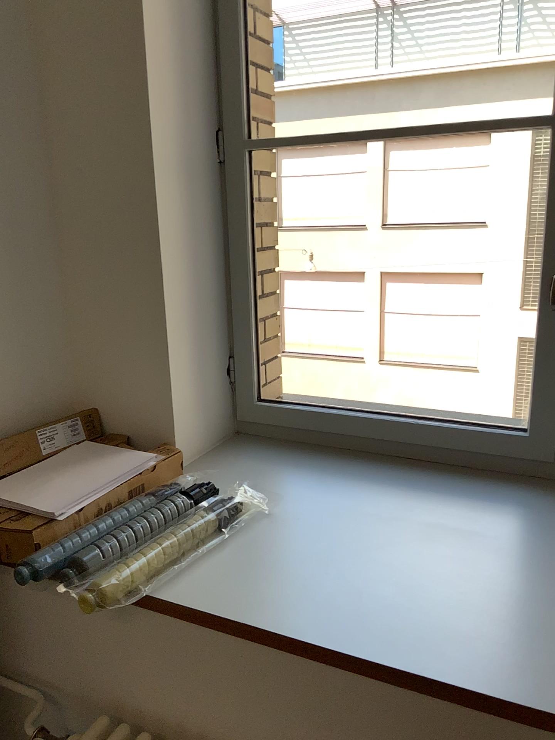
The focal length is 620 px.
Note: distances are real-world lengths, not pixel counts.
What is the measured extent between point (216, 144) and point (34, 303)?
0.61 m

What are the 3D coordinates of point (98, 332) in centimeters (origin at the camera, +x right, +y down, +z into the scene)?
(-45, -7, 155)

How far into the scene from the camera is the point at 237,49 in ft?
5.04

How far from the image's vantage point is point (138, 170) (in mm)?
1396

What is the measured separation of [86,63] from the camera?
1387 mm

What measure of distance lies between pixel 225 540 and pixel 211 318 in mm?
659

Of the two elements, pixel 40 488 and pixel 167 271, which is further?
pixel 167 271

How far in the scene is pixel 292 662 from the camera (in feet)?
3.15

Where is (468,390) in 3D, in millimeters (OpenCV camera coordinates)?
(631, 93, 2023)

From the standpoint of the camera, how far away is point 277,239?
2988 mm

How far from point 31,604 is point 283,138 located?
1.17 metres

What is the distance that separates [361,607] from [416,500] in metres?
0.42

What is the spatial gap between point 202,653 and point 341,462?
0.66 metres

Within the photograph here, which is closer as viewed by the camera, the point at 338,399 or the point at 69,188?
the point at 69,188

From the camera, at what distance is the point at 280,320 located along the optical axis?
6.77 ft

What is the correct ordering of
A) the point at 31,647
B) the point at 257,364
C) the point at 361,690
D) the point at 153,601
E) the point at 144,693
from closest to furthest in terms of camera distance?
the point at 361,690 < the point at 153,601 < the point at 144,693 < the point at 31,647 < the point at 257,364

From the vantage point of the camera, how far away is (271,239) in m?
1.90

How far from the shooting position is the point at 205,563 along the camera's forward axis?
113 cm

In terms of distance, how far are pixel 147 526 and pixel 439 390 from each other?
1251 mm

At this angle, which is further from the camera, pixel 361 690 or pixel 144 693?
pixel 144 693

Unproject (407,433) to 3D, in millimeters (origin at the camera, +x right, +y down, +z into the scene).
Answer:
(333, 182, 1562)

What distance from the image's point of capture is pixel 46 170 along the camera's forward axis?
4.88 feet

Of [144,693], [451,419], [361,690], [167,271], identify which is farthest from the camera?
[451,419]
